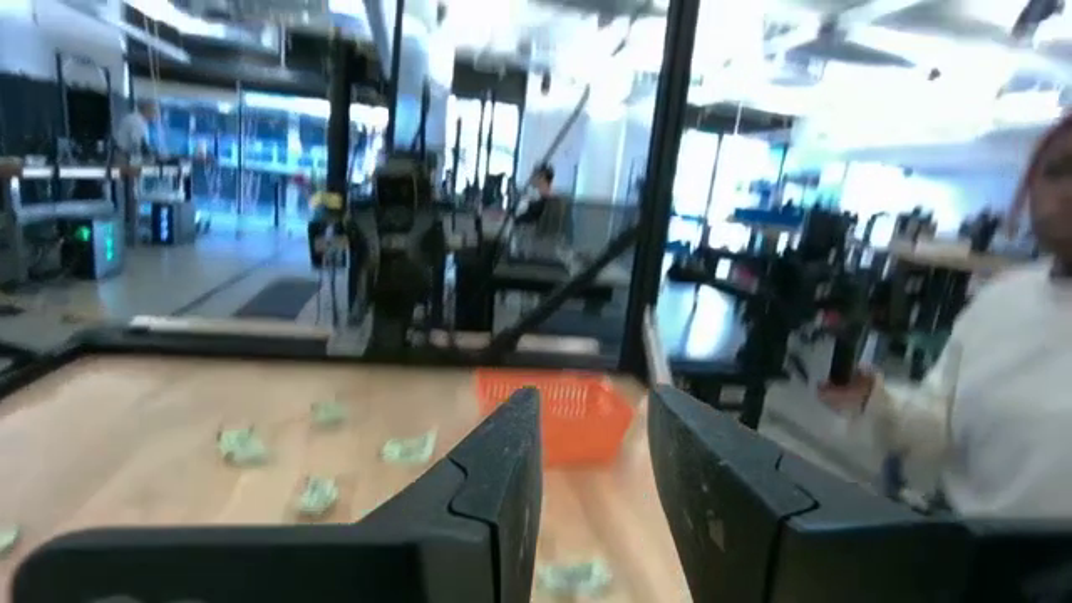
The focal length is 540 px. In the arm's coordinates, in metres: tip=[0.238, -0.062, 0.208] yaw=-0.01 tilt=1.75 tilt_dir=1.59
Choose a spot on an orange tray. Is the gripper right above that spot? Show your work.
Orange tray: at (575, 436)
Where the gripper would land: below the image
Error right in the image ≈ 0.043 m
Error up in the image ≈ 0.398 m
Image right, in the arm's axes = (cos(yaw), sin(yaw)) = (cos(-0.01), sin(-0.01)) = (1.000, -0.010)
Image up, in the arm's axes = (-sin(yaw), cos(yaw)) = (0.010, 1.000)
Move = error right × image right + error up × image up = 0.043 × (1.000, -0.010) + 0.398 × (0.010, 1.000) = (0.047, 0.398) m
New position = tip + move = (0.238, -0.062) + (0.047, 0.398) = (0.285, 0.336) m
Length of the move = √(0.047² + 0.398²) = 0.401 m
Lined up (within 0.02 m)? 0.401 ≥ 0.02, so no
